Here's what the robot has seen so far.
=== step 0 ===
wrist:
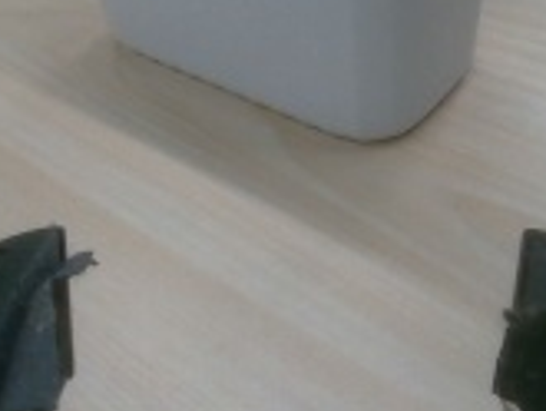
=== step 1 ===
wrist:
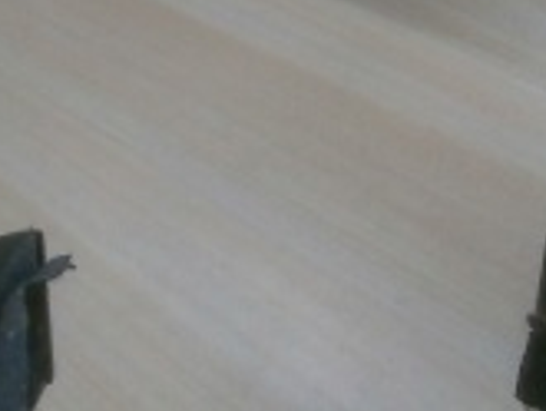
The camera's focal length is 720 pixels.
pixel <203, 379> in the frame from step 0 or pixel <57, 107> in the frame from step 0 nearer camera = Pixel <203, 379> in the frame from step 0.
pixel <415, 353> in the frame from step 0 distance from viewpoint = 0.191 meters.
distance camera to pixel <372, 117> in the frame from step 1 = 0.198 meters.
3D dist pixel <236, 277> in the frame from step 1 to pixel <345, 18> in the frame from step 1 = 0.096 meters.
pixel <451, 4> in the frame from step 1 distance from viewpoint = 0.223 meters.
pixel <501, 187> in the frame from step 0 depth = 0.226 meters.
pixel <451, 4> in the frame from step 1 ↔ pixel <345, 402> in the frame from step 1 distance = 0.130 meters.
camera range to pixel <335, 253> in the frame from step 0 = 0.215 meters.
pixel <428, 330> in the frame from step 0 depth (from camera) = 0.195 meters.
